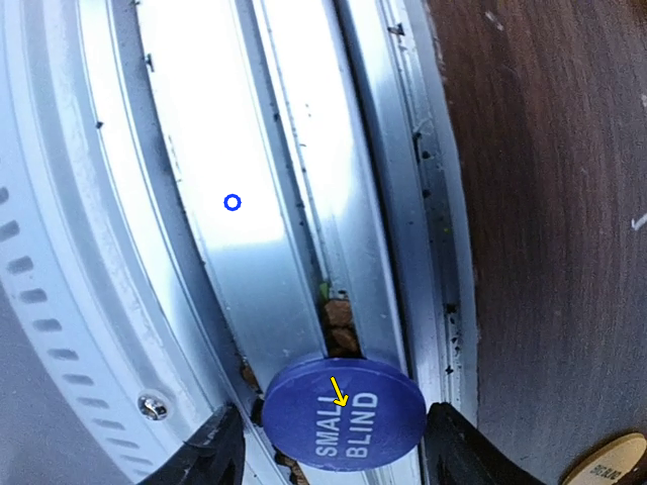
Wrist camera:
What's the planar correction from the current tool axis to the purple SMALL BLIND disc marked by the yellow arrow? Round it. right by 0 centimetres, up by 2 centimetres
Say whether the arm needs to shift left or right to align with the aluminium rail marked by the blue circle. left
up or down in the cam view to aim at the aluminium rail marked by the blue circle up
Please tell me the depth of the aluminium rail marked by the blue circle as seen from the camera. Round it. roughly 7 centimetres
